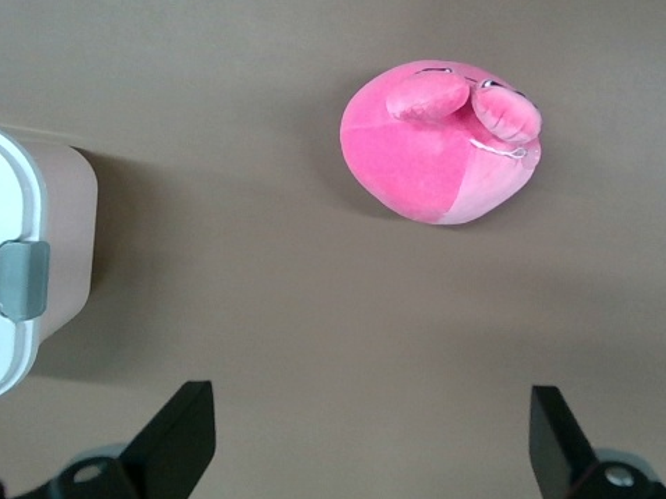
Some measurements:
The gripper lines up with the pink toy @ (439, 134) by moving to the right.
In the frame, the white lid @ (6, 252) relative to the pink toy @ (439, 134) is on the left.
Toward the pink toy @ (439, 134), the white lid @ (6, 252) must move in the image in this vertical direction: up.
